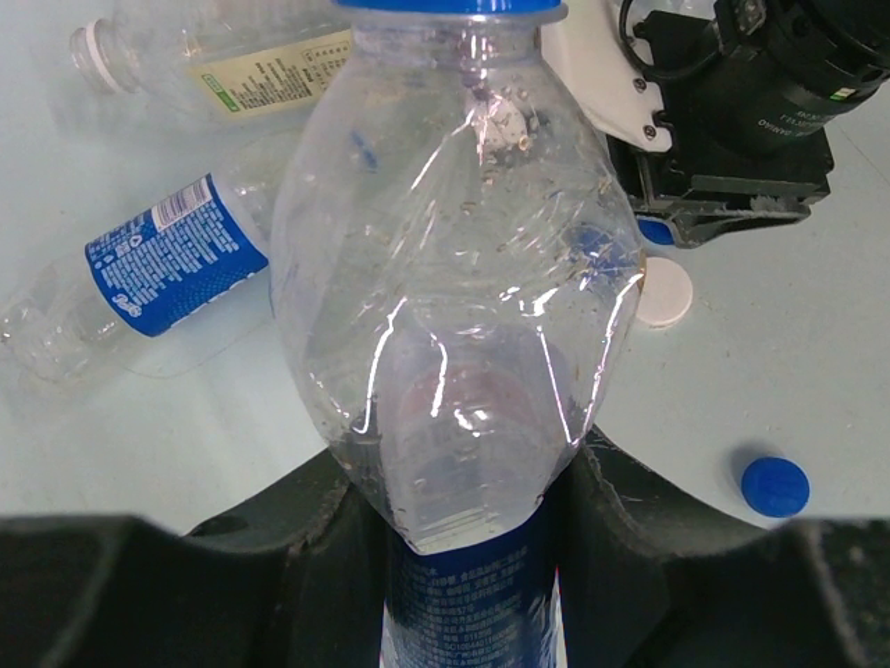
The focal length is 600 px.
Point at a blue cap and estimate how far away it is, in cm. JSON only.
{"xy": [776, 487], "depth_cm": 30.0}
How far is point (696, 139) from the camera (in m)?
0.221
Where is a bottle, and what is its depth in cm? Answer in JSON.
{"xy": [104, 299], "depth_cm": 30.4}
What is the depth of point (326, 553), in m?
0.070
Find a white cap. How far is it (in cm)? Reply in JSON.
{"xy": [666, 298], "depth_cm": 32.4}
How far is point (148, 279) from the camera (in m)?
0.302
